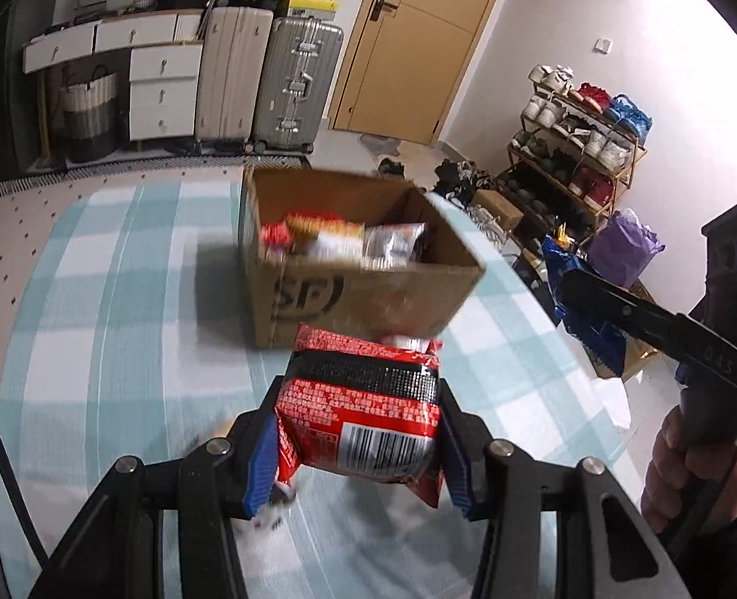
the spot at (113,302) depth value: 0.251 m
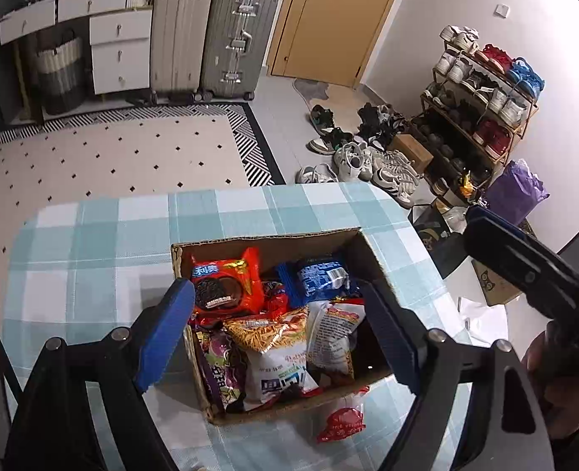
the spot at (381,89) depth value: 1.995 m
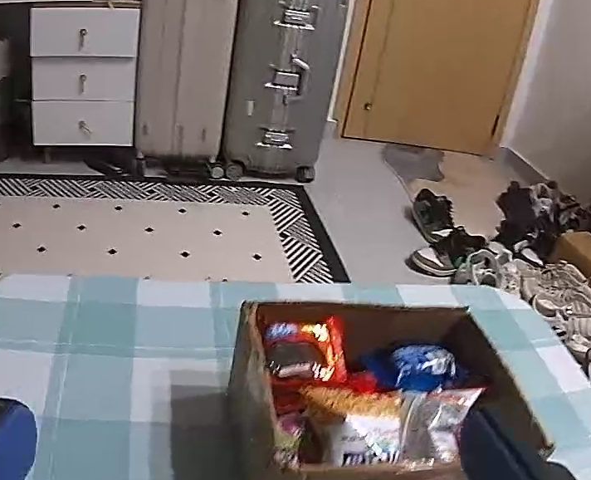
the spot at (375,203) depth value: 1.843 m
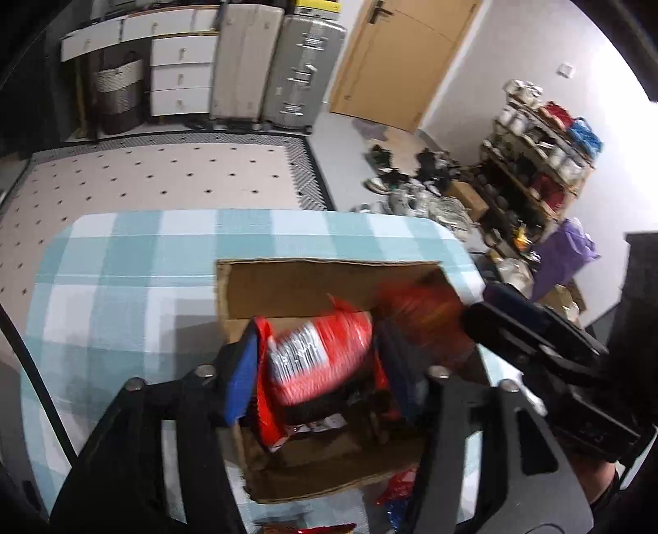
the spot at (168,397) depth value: 0.062 m
